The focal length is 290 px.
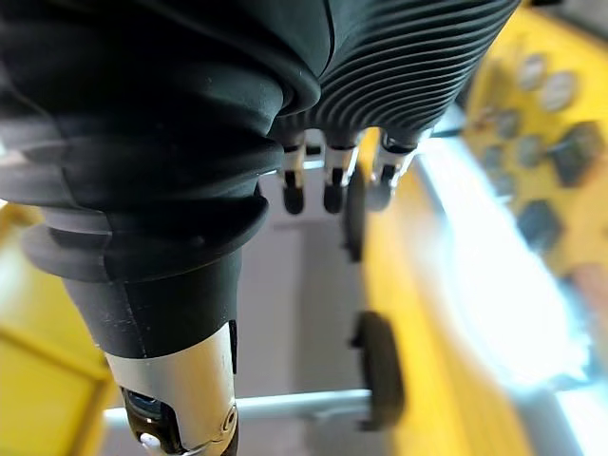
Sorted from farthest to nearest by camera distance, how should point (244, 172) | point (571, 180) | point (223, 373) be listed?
point (571, 180) > point (223, 373) > point (244, 172)

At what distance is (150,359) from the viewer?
0.074 metres

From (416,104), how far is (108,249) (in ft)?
0.323

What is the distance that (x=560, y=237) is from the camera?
653 millimetres

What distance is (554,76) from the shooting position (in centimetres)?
63.2

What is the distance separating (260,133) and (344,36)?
0.096 ft

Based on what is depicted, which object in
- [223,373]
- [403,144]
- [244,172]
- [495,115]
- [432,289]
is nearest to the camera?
[244,172]

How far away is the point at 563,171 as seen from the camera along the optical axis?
626 millimetres

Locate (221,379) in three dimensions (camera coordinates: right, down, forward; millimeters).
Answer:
(-23, 42, 89)

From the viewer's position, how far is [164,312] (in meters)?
0.068

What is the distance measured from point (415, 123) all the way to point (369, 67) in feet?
0.125

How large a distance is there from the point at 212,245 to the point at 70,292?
3.5 cm

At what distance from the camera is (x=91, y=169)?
0.050m

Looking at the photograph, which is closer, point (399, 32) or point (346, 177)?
point (399, 32)

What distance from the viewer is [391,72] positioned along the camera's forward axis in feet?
0.266

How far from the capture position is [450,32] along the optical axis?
0.070 metres

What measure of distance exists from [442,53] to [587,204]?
2.494 ft

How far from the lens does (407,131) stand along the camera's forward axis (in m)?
0.116

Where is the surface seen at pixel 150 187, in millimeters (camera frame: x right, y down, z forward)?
(-27, -10, 53)

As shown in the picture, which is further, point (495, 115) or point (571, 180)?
point (495, 115)

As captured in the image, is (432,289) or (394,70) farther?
(432,289)

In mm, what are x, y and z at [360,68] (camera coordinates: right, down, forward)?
(18, -47, 79)

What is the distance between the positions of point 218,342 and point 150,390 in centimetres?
2.2
